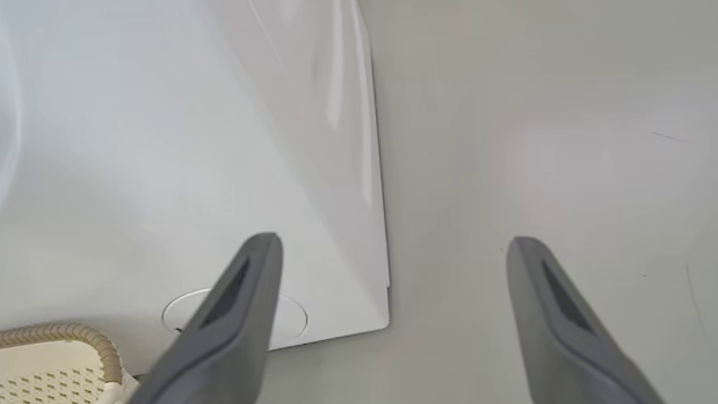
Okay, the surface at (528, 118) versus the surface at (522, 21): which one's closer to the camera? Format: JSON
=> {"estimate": "surface at (528, 118)"}
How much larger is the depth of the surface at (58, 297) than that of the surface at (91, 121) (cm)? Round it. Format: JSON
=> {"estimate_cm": 11}
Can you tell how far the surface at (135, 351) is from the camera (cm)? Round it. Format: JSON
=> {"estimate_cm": 44}
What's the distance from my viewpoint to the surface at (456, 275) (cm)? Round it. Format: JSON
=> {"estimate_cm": 46}
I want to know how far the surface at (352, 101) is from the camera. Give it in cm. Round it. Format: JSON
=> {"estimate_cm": 48}
